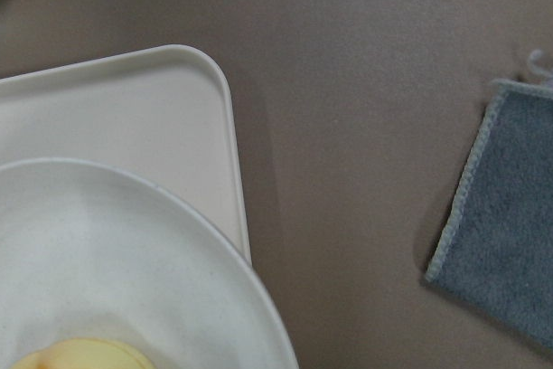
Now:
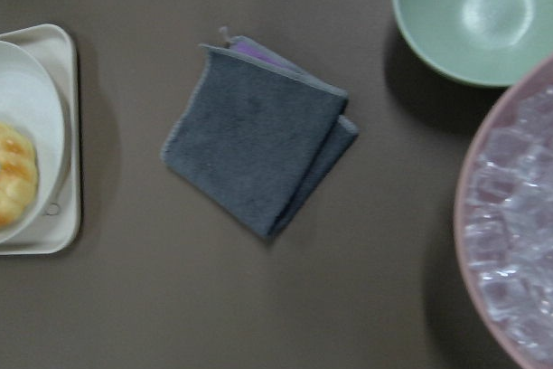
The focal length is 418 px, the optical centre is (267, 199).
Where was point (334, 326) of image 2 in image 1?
out of view
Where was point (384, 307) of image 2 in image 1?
out of view
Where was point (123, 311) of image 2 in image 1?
out of view
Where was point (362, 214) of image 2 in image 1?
out of view
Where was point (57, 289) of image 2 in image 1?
out of view
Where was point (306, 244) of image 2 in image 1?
out of view
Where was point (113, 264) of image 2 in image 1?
out of view
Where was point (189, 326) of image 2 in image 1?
out of view
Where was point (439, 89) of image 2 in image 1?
out of view
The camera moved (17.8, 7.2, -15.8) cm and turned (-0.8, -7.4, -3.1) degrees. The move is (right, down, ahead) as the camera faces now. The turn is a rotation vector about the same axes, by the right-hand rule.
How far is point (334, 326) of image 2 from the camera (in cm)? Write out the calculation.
Match in image 1: out of view, so can't triangulate
Depth: about 33.1 cm
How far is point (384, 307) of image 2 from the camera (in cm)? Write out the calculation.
Match in image 1: out of view, so can't triangulate
Depth: about 32.0 cm
